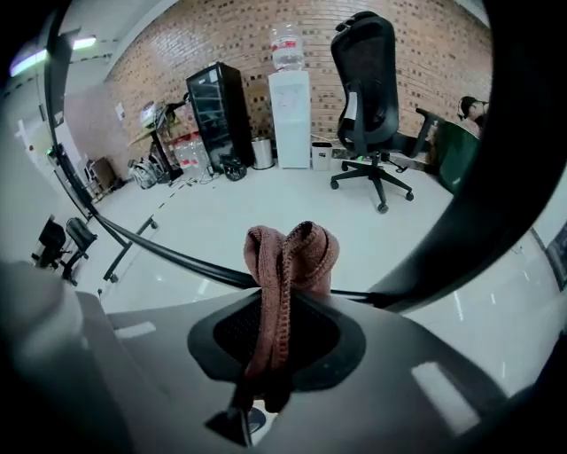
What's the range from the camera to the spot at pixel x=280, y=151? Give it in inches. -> 41.1 inches
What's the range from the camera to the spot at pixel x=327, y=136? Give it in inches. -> 45.6 inches
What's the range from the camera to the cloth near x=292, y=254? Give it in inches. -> 4.1 inches
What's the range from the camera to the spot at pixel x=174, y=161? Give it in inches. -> 64.1 inches
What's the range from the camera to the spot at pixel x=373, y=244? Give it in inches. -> 21.1 inches
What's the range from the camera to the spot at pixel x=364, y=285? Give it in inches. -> 16.4 inches
